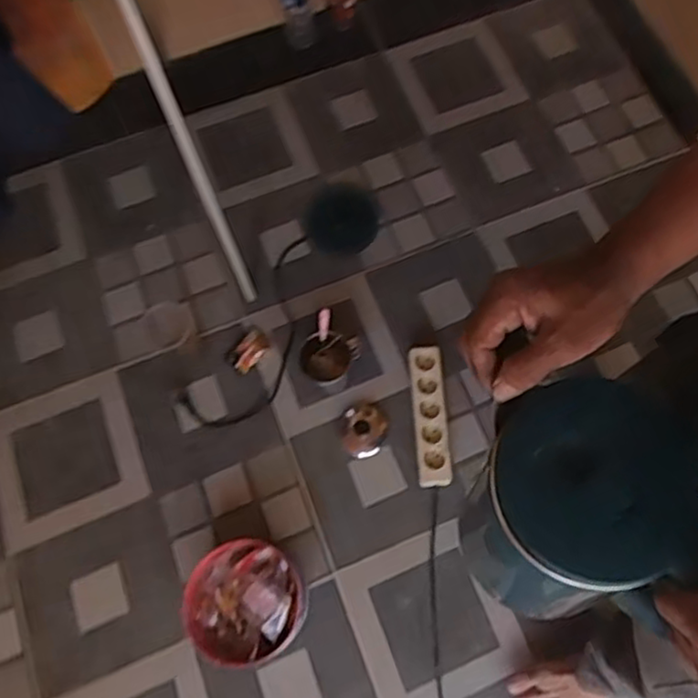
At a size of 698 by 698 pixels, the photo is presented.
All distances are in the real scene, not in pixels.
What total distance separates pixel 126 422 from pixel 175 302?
226mm

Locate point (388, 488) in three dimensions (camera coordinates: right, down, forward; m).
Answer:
(0.070, 0.235, 1.170)

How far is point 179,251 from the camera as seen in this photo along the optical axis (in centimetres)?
129.6

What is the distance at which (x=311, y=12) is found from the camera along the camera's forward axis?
1347 mm

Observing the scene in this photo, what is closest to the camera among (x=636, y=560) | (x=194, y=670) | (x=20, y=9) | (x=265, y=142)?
(x=636, y=560)

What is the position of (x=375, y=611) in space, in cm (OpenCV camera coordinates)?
(4.5, 41.7, 111.4)

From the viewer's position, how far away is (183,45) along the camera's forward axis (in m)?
1.43

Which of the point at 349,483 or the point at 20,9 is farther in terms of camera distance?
the point at 349,483

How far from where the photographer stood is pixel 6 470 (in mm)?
1187

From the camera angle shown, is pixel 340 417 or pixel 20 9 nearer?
pixel 20 9

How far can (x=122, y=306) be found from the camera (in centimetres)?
127.7

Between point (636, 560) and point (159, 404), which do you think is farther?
point (159, 404)

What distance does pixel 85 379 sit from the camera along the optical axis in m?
1.24

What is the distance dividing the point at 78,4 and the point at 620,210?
0.99 m

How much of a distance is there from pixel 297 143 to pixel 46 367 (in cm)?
61.9

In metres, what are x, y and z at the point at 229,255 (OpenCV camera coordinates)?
(-0.223, -0.180, 1.305)

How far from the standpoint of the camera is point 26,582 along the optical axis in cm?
114.1

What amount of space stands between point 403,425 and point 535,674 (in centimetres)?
43.5

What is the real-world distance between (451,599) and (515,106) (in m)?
0.95

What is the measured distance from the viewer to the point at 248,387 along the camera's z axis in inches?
48.28

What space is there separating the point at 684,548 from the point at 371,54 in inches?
50.04

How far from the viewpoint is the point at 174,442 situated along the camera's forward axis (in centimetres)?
120.3

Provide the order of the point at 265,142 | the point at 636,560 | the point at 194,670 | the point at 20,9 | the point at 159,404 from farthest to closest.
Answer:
1. the point at 265,142
2. the point at 159,404
3. the point at 194,670
4. the point at 20,9
5. the point at 636,560
